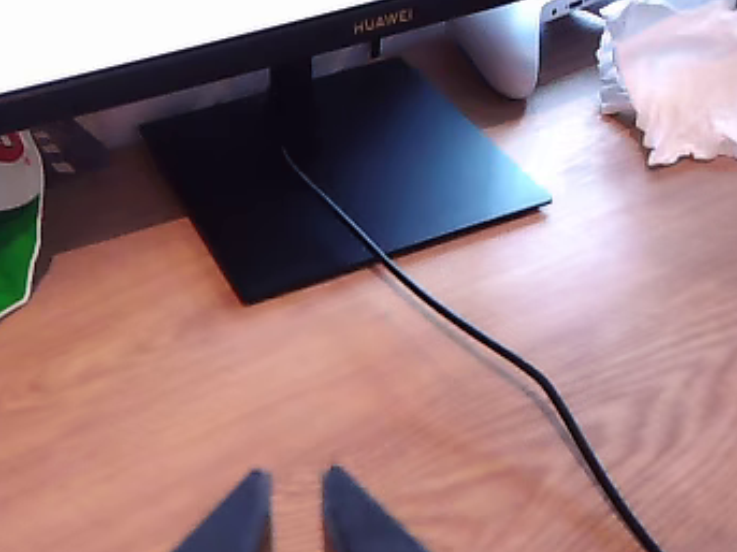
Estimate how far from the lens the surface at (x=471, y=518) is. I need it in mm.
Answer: 393 mm
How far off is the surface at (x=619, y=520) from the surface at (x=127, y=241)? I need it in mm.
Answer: 292 mm
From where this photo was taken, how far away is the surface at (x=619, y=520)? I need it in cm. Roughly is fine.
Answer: 39 cm
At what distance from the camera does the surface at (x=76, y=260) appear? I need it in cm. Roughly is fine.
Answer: 51 cm
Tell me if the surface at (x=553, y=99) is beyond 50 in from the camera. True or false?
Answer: false
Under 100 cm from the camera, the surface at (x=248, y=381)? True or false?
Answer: true
